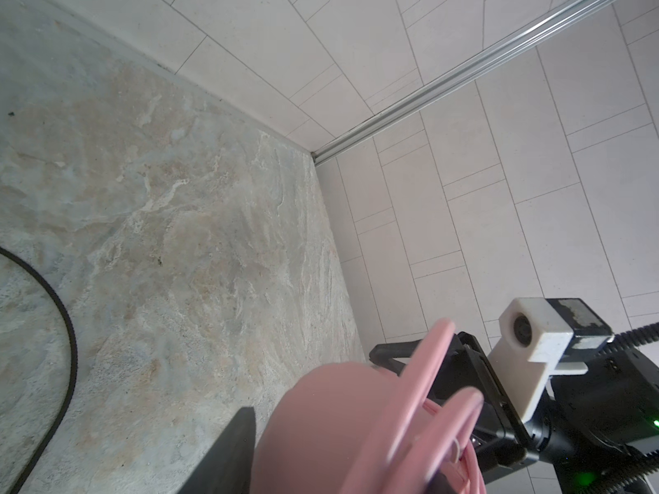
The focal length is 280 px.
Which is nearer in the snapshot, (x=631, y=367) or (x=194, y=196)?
(x=631, y=367)

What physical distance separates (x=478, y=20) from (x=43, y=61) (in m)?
0.696

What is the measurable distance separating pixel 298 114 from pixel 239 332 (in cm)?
50.7

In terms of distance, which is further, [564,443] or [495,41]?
[495,41]

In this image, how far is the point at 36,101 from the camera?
273 mm

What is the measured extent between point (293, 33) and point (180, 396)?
54.0 centimetres

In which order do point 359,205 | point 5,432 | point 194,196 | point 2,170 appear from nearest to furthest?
1. point 5,432
2. point 2,170
3. point 194,196
4. point 359,205

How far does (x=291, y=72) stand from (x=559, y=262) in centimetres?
68.2

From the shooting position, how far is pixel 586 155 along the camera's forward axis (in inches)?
24.11

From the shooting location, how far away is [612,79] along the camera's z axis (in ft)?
1.951

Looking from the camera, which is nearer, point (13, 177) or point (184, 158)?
point (13, 177)

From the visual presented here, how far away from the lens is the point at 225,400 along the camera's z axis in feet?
1.158

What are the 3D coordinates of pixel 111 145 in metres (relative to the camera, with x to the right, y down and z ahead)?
(-0.262, -0.114, 0.325)

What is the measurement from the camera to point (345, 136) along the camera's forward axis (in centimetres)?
83.4

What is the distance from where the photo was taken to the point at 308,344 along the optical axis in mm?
546

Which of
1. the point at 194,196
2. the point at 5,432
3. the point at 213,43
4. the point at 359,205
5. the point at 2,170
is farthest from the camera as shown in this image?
the point at 359,205

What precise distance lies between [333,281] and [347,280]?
149 mm

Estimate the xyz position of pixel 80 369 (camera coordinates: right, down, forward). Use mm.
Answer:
(-229, 105, 236)

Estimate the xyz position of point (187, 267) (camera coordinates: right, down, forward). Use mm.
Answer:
(-193, 27, 362)

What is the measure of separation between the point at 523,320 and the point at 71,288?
0.384 meters

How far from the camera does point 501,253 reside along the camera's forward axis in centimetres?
68.0

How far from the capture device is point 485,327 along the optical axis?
2.287ft

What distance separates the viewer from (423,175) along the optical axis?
759 mm
